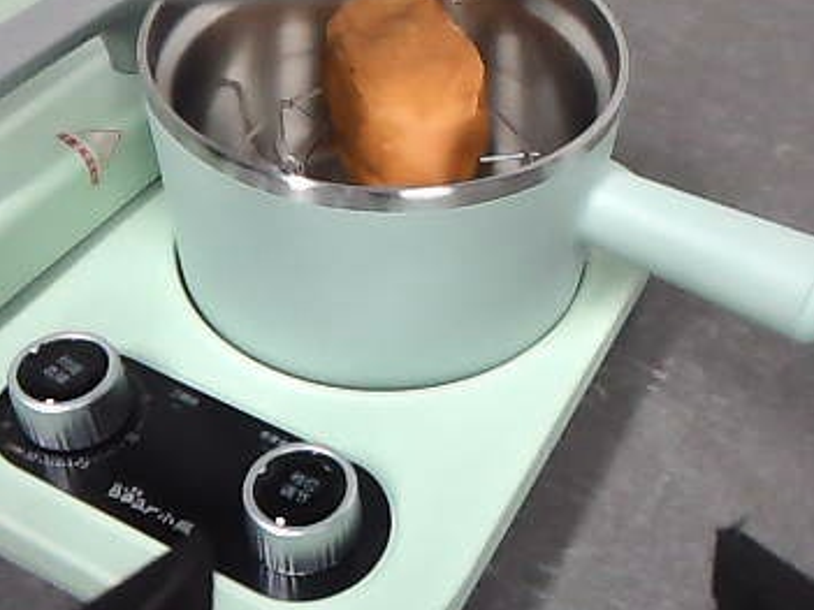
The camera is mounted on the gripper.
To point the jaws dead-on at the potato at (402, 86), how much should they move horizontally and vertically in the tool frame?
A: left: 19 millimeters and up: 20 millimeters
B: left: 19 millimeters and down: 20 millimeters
A: left: 19 millimeters and up: 20 millimeters
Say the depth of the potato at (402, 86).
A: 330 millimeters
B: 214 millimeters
A: 330 millimeters
